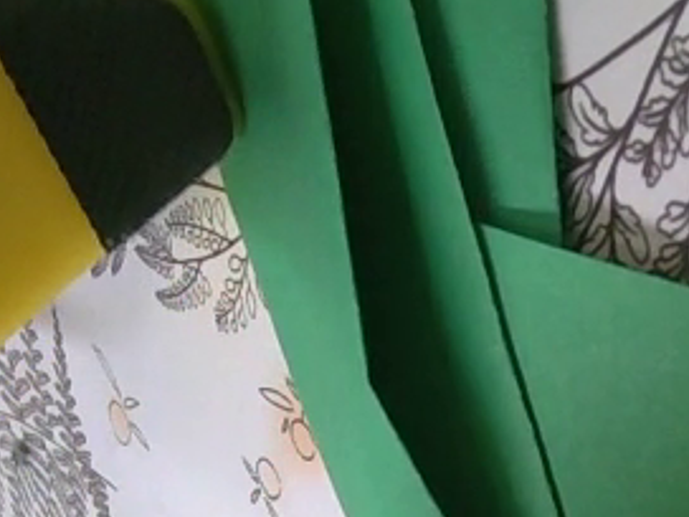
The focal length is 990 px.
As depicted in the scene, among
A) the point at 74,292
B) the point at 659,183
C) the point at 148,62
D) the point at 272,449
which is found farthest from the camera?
the point at 74,292

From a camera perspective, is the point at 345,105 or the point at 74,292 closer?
the point at 345,105

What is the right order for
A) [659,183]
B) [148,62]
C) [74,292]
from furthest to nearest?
[74,292] → [148,62] → [659,183]

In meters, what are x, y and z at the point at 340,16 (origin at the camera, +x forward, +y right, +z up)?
(0.084, 0.000, 0.019)

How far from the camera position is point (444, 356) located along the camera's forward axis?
82 mm

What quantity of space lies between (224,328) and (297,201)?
1.50 inches

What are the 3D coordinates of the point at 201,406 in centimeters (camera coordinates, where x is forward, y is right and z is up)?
(14.0, -1.9, -2.1)

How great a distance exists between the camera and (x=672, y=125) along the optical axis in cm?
6.4

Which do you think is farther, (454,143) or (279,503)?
(279,503)

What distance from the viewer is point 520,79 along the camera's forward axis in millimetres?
73

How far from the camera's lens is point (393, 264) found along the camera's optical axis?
0.280ft

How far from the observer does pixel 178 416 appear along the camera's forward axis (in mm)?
148

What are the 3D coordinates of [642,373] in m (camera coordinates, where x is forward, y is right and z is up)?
(0.067, 0.021, -0.008)

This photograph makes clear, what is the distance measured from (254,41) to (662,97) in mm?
41

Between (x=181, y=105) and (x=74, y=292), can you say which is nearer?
(x=181, y=105)

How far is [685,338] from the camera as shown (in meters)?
0.06

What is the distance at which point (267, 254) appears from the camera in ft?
0.34

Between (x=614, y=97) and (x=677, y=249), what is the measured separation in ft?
0.04

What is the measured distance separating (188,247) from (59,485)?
0.10 meters

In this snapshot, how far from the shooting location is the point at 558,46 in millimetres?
72

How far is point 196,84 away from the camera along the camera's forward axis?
0.315ft

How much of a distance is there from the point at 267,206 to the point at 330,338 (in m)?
0.01
